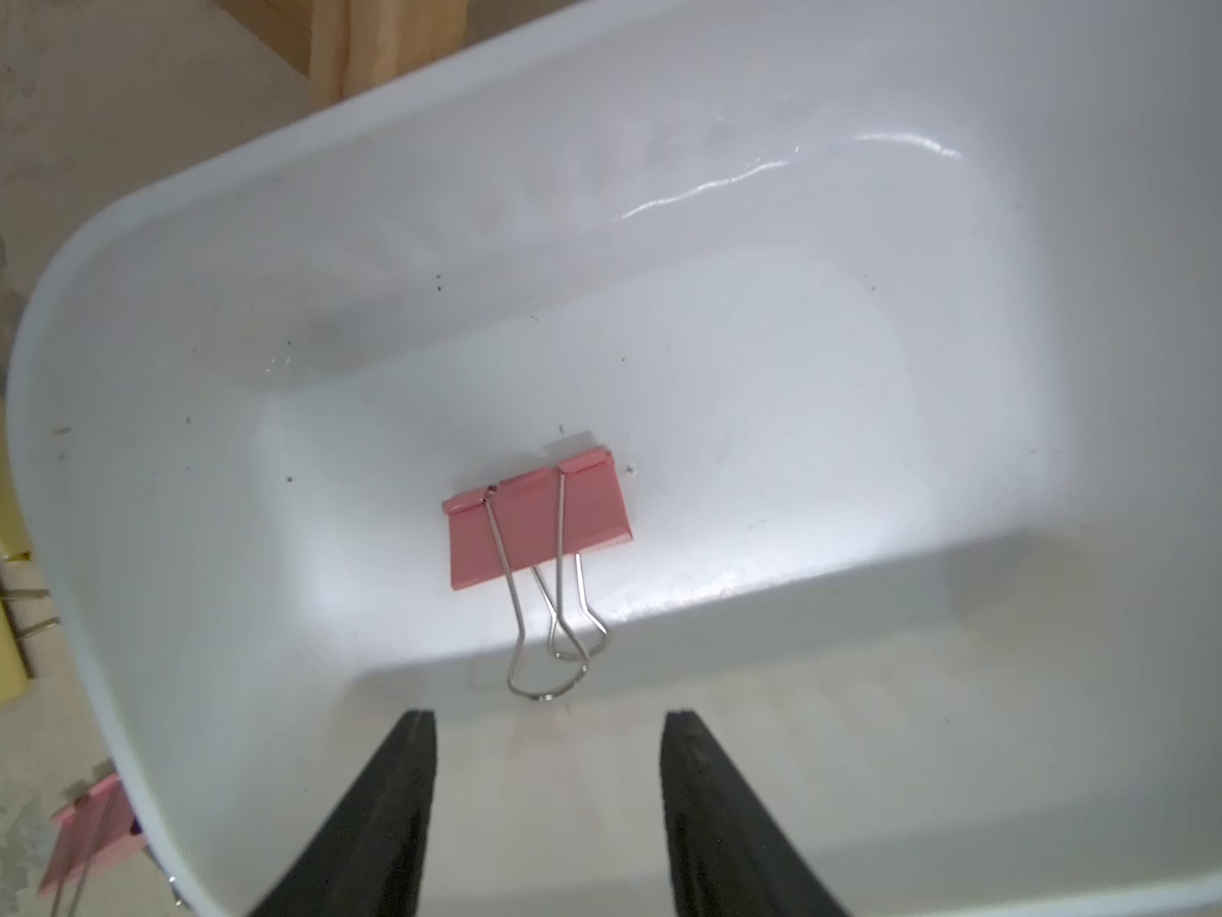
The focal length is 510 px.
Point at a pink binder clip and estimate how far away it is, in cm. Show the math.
Pixel: (548, 513)
Edge pixels: (517, 477), (584, 674)
Apparent size = √((584 - 517)² + (674 - 477)²) = 208 px
Real size ≈ 6.3 cm
Depth = focal length × real size / apparent size = 510 × 6.3 / 208 = 15.4 cm
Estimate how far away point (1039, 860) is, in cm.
9.4
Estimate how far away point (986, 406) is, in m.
0.14
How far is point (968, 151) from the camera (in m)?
0.13
